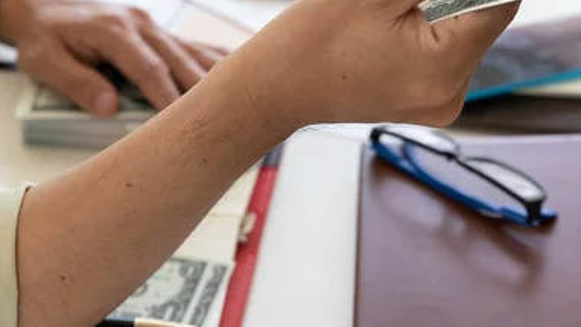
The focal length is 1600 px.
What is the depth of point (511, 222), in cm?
92.8
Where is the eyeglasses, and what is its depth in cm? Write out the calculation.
Pixel: (463, 174)
Edges: (371, 133), (555, 216)
Size in pixels = sqrt((555 - 371)**2 + (216 - 133)**2) = 202 px
Physical size ~ 12.1 cm
Distance = focal length * physical size / size in pixels = 1600 * 12.1 / 202 = 95.8 cm
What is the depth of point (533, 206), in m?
0.92
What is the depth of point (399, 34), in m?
0.83
